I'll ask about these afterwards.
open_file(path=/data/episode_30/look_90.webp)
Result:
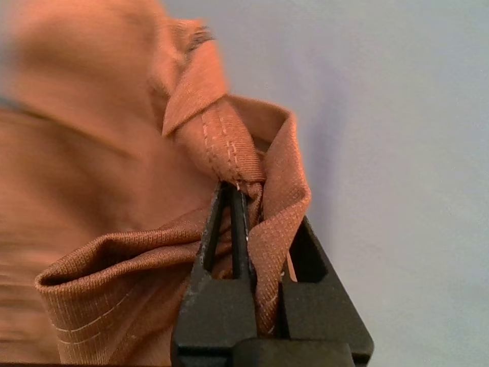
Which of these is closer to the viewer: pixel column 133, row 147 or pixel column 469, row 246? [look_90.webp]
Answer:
Pixel column 133, row 147
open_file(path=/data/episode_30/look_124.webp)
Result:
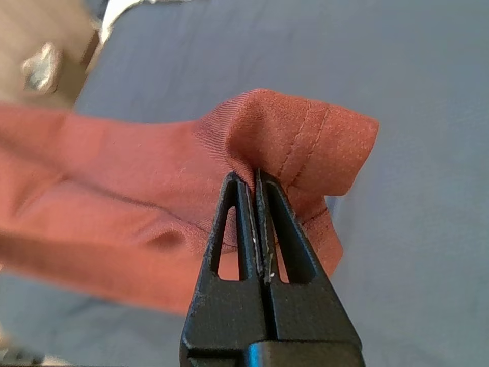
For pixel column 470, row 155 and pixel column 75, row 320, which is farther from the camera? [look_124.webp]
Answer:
Pixel column 75, row 320
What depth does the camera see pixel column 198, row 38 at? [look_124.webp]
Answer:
Approximately 635 mm
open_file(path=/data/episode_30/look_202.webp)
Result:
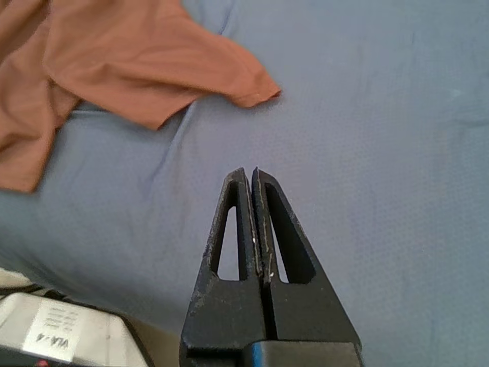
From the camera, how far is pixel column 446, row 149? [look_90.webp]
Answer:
Approximately 312 mm
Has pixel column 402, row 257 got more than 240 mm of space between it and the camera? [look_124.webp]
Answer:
Yes
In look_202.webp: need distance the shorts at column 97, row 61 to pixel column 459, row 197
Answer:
Approximately 520 mm
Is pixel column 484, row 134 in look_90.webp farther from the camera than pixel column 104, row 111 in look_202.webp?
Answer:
No
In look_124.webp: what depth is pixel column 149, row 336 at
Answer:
Approximately 487 mm
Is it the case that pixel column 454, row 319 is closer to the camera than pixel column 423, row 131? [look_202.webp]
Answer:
Yes
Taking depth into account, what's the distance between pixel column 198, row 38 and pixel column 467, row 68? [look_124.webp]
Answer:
Approximately 449 mm
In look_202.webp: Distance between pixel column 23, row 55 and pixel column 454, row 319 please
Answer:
Approximately 640 mm
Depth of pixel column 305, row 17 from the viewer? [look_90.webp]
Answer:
Approximately 268 mm
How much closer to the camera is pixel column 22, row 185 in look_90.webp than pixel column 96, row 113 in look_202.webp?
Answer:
270 mm
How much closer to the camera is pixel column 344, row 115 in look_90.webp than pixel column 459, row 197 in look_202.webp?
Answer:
159 mm
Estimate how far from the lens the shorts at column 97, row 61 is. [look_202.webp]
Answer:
Approximately 458 mm
